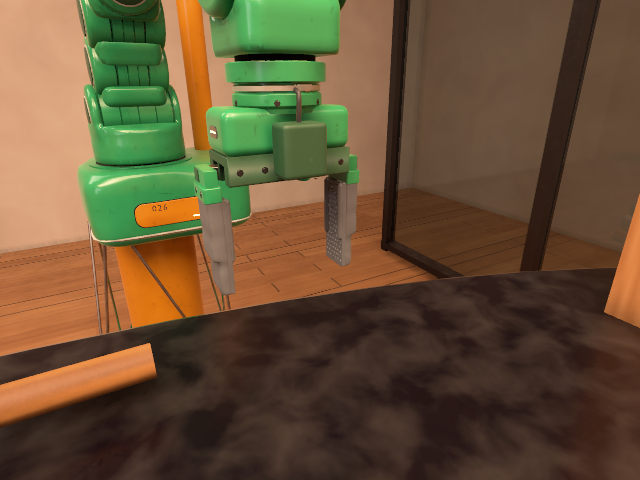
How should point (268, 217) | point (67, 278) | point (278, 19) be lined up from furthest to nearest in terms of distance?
point (268, 217), point (67, 278), point (278, 19)

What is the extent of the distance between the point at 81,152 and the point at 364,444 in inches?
115.30

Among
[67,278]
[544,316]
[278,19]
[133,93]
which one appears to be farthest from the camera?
[67,278]

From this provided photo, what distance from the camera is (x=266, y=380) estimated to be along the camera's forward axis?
0.32 meters

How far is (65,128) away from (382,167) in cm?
262.0

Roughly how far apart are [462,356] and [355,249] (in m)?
2.22

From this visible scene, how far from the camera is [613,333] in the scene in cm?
37.7

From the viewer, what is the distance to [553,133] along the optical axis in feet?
4.75

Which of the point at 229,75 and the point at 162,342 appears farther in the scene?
the point at 162,342

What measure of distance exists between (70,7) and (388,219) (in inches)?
90.97

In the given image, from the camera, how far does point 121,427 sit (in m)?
0.28

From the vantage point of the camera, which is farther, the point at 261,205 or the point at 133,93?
the point at 261,205

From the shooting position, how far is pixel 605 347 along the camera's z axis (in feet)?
1.17

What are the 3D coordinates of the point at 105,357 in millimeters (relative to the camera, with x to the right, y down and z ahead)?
(-157, 86, 284)

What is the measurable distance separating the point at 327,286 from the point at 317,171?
1856mm

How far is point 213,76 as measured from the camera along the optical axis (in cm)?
283.2

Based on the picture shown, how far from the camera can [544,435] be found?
0.27 m

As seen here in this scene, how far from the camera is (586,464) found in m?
0.25

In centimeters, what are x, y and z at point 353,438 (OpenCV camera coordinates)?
(2.3, 13.7, 26.8)

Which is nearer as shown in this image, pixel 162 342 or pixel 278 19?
pixel 278 19

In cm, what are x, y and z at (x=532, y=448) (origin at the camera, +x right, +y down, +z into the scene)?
(14.2, 13.9, 25.9)

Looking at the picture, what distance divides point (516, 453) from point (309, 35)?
0.30m

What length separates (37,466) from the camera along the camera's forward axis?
251 mm
